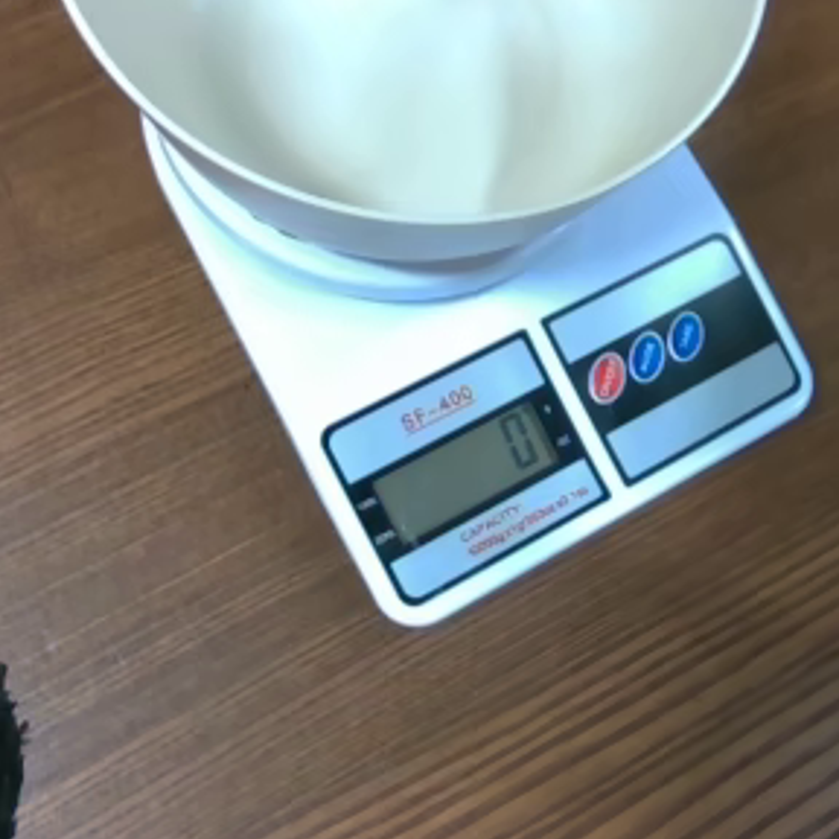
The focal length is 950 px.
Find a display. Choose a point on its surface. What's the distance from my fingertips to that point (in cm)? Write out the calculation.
Where the fingertips would meet: pixel (470, 733), depth ~ 9.5 cm
Display: pixel (499, 453), depth ~ 27.1 cm
Ahead = object depth - fingertip depth = 27.1 - 9.5 = 17.6 cm
Right of the fingertips ~ 0.7 cm
Down from the fingertips ~ -1.8 cm
Straight-line distance = sqrt(ahead**2 + right**2 + down**2) = sqrt(17.6**2 + 0.7**2 + (-1.8)**2) = 17.7 cm
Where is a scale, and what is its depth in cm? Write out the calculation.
Location: (514, 391)
Edges: (266, 384), (691, 159)
Size in pixels = sqrt((691 - 266)**2 + (384 - 159)**2) = 481 px
Physical size ~ 14.9 cm
Depth = focal length * physical size / size in pixels = 950 * 14.9 / 481 = 29.4 cm
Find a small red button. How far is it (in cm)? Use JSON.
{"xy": [610, 368], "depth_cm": 28.1}
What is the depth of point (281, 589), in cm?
27.3
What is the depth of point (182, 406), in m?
0.281
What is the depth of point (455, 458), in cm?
26.8
